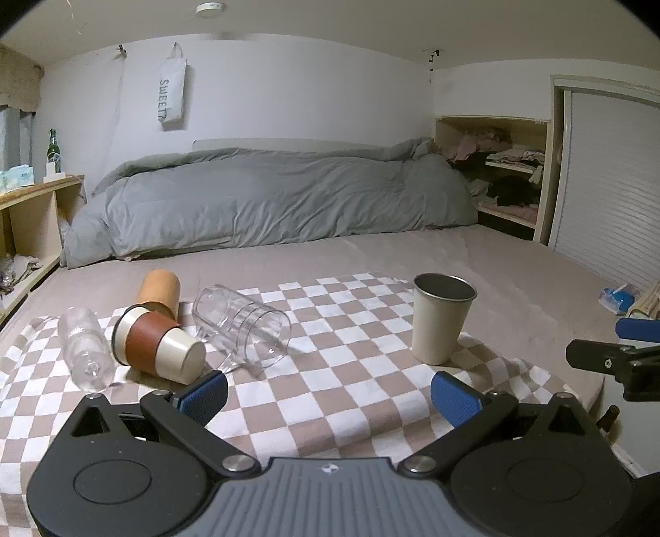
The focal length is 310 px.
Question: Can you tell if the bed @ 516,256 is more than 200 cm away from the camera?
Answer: No.

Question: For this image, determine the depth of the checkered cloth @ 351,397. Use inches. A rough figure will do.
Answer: 13 in.

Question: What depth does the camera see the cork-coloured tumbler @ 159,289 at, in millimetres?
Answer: 407 mm.

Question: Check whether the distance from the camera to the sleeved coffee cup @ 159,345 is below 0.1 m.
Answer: No.

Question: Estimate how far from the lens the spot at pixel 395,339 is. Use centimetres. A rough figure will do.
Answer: 44 cm.

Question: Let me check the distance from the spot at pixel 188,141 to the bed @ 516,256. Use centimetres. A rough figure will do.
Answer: 150 cm.

